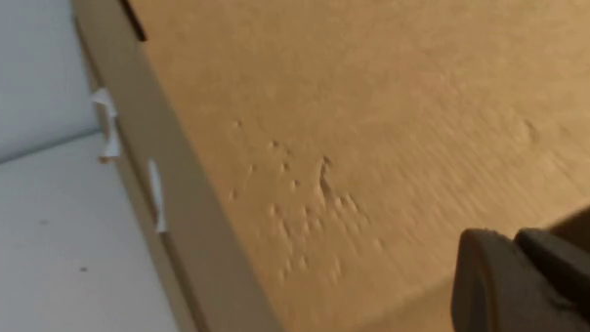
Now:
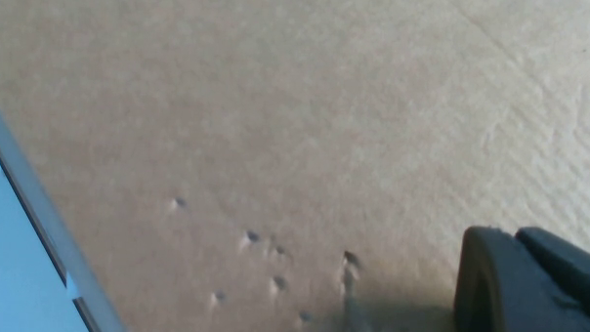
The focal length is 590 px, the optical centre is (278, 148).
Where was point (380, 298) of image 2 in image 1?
[342, 183]
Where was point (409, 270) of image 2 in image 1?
[361, 172]
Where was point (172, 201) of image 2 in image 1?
[239, 129]
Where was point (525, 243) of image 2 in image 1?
on the gripper
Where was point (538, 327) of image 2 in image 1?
on the gripper
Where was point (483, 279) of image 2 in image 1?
on the gripper
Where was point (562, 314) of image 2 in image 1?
on the gripper
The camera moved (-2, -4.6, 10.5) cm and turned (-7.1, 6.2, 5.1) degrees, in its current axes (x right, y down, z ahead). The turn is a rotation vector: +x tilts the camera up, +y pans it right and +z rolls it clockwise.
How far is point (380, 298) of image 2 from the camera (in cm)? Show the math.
Same point in image 1: (342, 183)
Lens distortion: small
Without the rotation = (342, 183) rotated by (7.1, -6.2, -5.1) degrees = (278, 107)
Disparity in y = 107 − 298 = -191 px
Pixels from centre = 107 − 148 = -41 px
Depth = (focal length × move down − pixels from centre × move ahead) / disparity = (590 × (-4.6) − (-41) × 10.5) / (-191) = (-2714 − (-430.5)) / (-191) = -2283.5 / (-191) = 12.0 cm
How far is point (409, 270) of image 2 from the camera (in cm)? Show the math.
Same point in image 1: (361, 172)
Lens distortion: small
Without the rotation = (361, 172) rotated by (7.1, -6.2, -5.1) degrees = (295, 94)
Disparity in y = 94 − 270 = -176 px
Pixels from centre = 94 − 148 = -54 px
Depth = (focal length × move down − pixels from centre × move ahead) / disparity = (590 × (-4.6) − (-54) × 10.5) / (-176) = (-2714 − (-567)) / (-176) = -2147 / (-176) = 12.2 cm
